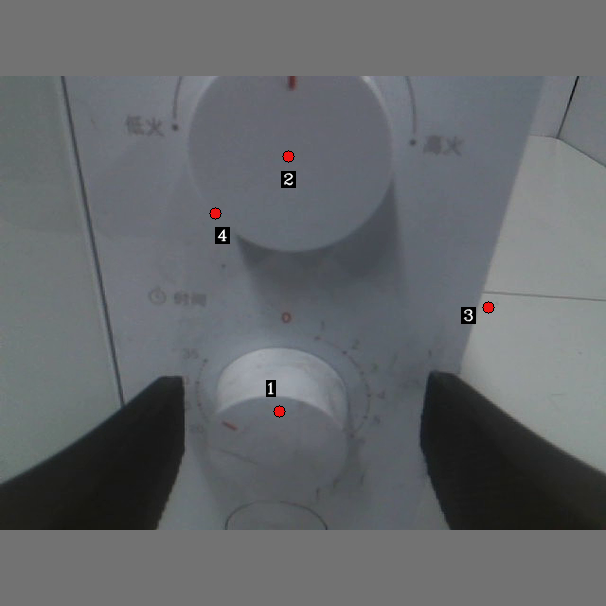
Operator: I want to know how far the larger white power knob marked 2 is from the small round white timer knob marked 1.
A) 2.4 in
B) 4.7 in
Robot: A
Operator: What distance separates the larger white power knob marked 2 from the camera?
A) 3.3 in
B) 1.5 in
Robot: A
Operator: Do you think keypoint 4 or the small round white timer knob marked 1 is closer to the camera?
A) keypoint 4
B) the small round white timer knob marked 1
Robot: A
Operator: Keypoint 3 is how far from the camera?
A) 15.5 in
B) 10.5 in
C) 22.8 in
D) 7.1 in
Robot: A
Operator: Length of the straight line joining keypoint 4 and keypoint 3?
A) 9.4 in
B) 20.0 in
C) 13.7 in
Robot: C
